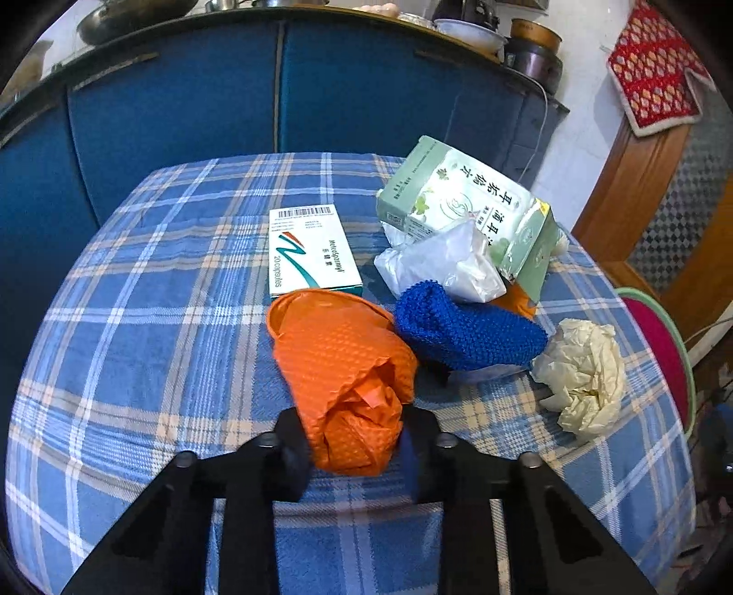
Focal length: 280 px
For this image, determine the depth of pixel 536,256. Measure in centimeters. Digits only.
13
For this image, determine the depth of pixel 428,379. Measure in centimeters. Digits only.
14
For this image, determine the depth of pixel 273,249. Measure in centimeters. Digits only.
16
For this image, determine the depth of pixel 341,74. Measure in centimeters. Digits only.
40
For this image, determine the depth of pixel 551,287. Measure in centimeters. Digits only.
20
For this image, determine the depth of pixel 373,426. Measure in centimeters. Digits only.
9
